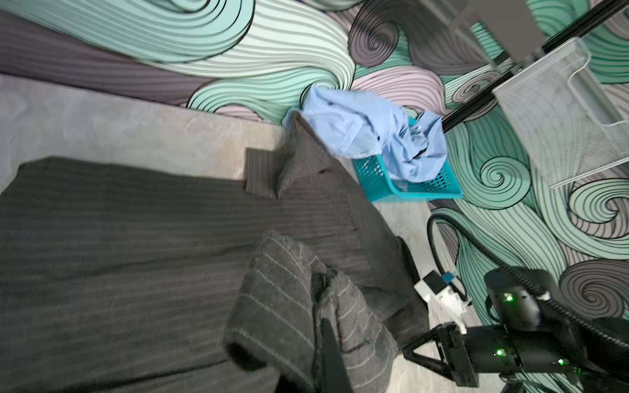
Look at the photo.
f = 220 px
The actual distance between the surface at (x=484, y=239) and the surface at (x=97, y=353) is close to 90cm.
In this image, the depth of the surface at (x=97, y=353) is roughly 24cm.
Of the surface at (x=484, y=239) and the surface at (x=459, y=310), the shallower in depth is the surface at (x=459, y=310).
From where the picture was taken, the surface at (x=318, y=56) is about 44cm away.
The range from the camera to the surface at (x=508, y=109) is 57cm.
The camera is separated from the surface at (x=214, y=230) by 36cm.
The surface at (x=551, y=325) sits 28cm from the camera.
